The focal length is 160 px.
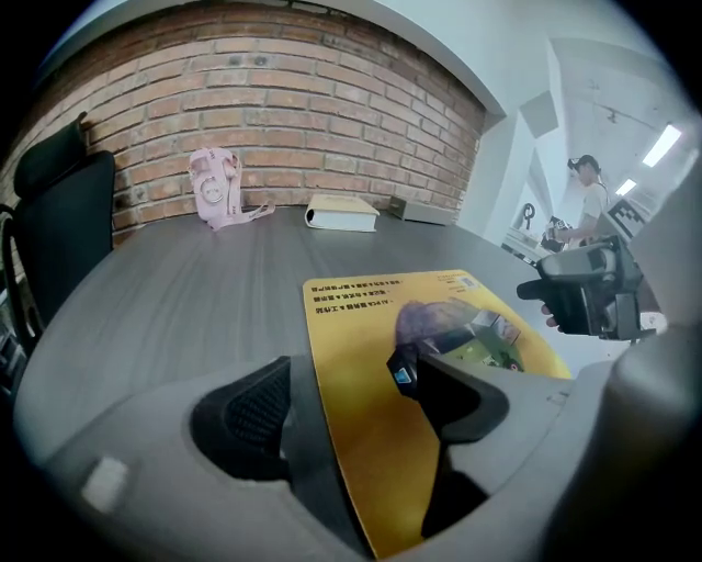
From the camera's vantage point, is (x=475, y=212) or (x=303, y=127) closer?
(x=303, y=127)

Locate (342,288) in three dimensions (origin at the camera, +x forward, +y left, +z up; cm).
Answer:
(19.1, 1.3, -1.2)

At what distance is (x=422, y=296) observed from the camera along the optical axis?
198 mm

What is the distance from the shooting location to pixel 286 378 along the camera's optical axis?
77 mm

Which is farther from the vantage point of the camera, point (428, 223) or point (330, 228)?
point (428, 223)

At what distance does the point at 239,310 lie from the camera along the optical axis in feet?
0.46

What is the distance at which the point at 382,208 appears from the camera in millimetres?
641

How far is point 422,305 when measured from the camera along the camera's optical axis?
7.25 inches

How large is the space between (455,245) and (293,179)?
0.52m

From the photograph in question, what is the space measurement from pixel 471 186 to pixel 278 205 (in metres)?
1.01

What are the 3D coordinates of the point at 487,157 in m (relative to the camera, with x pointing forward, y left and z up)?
(0.636, -0.731, 0.660)

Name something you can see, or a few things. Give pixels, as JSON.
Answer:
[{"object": "person", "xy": [591, 194]}]

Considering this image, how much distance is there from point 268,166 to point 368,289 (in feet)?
1.55

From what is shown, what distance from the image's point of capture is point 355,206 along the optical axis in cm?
38.4

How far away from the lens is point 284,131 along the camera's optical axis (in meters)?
0.36

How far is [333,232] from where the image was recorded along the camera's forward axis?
34.2cm

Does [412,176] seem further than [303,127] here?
Yes

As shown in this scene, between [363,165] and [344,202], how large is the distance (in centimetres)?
22.4
